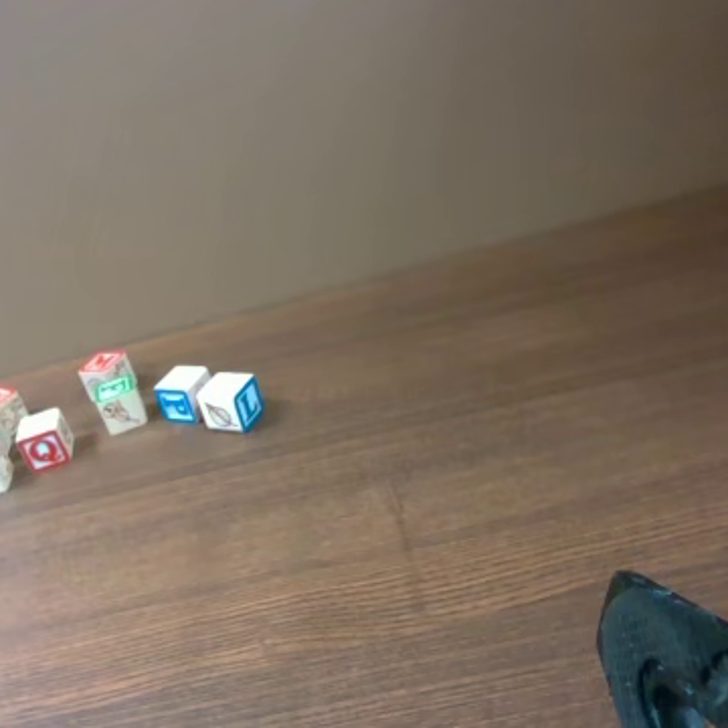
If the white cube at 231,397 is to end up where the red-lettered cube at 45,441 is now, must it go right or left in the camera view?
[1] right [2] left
[2]
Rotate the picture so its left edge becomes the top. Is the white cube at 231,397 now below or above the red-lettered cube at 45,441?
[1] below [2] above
[1]
